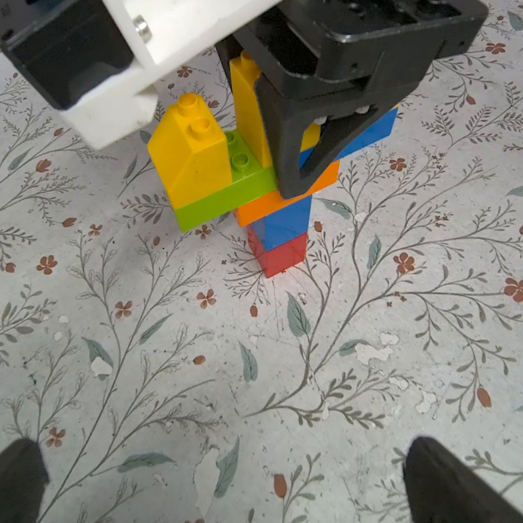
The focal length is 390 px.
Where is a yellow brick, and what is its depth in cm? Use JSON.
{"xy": [189, 151], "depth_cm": 15.0}
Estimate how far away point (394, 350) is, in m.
0.248
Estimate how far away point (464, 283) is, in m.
0.265
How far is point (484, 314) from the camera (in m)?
0.253
